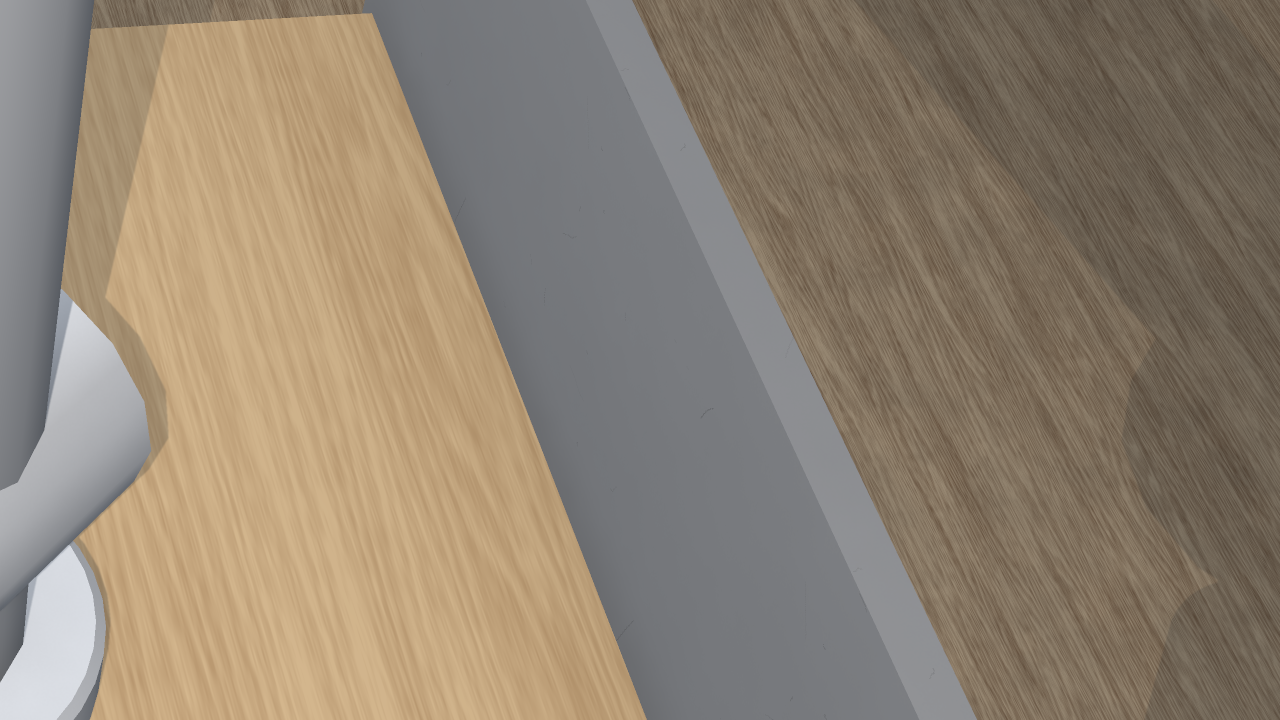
- measured depth of pixel 38,27: 55.9 cm
- measured depth of pixel 83,143: 103.9 cm
- 3D dist pixel 83,143 to pixel 63,662: 30.2 cm
- pixel 84,525 depth estimate: 77.6 cm
- distance pixel 84,525 to pixel 381,654: 17.2 cm
- camera range to pixel 63,662: 83.2 cm
- pixel 107,460 range from camera: 75.8 cm
